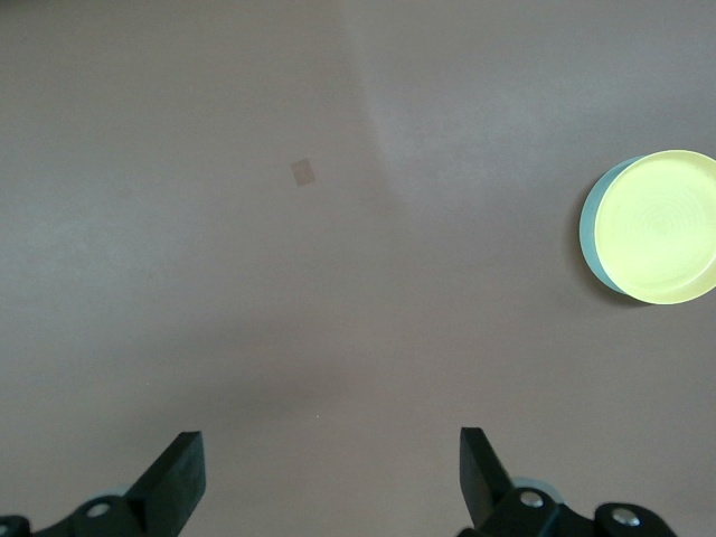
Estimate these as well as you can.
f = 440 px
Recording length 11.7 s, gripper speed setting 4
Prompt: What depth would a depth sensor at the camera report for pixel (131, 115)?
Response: Its depth is about 534 mm.

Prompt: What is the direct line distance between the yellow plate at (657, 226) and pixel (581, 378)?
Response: The distance is about 219 mm.

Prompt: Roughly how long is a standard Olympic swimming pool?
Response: An Olympic swimming pool is 50 metres long.

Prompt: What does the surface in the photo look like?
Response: It is a plain, smooth, greyish-beige surface.

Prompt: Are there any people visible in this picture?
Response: No, there are no people visible.

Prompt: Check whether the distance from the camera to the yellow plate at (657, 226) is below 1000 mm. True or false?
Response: True.

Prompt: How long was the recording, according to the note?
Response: 11.7 s

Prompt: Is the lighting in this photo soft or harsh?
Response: The lighting is soft, with only gentle shadows and a faint sheen.

